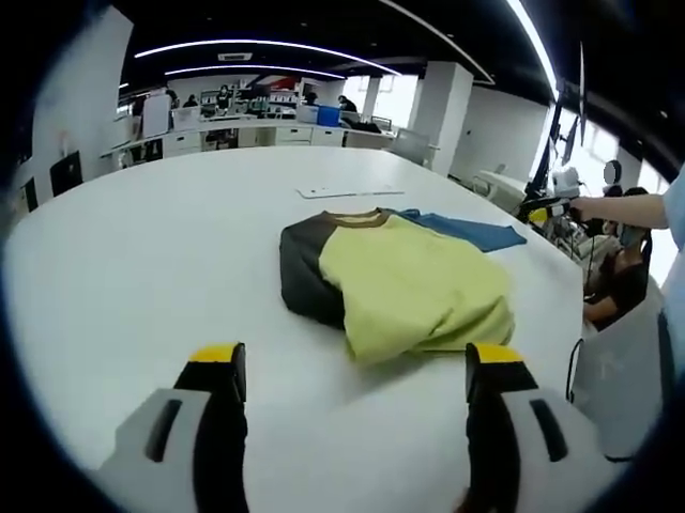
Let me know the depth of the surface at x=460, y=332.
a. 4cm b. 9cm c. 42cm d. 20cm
d
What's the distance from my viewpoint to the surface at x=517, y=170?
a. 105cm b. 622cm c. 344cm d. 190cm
c
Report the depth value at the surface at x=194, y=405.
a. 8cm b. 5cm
b
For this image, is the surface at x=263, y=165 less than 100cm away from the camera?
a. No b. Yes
b
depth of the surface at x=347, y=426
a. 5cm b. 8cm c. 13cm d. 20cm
c
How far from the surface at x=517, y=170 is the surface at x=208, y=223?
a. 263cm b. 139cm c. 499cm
c
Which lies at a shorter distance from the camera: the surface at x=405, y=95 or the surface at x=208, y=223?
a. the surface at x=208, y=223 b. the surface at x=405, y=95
a
